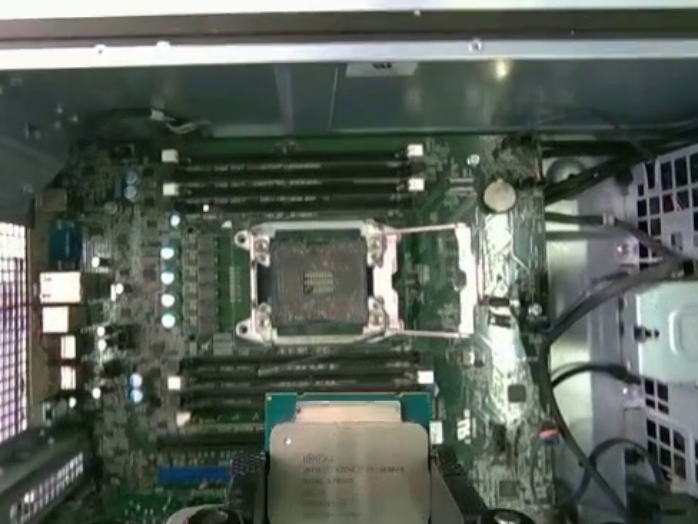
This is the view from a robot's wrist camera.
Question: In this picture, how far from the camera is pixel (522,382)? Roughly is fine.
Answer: about 360 mm

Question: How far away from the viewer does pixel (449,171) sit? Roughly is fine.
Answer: about 360 mm

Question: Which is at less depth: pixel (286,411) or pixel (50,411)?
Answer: pixel (286,411)

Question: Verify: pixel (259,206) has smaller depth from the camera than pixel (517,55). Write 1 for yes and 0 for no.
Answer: 0

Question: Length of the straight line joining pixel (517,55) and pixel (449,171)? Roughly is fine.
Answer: about 149 mm

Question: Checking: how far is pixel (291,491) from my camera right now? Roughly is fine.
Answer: about 151 mm

